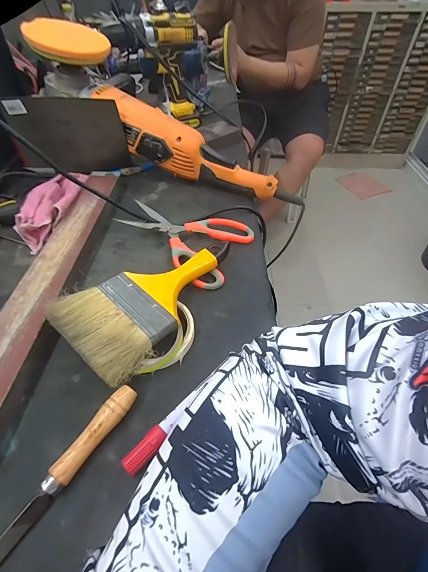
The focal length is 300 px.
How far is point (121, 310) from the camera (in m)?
0.32
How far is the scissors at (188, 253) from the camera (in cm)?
42.7
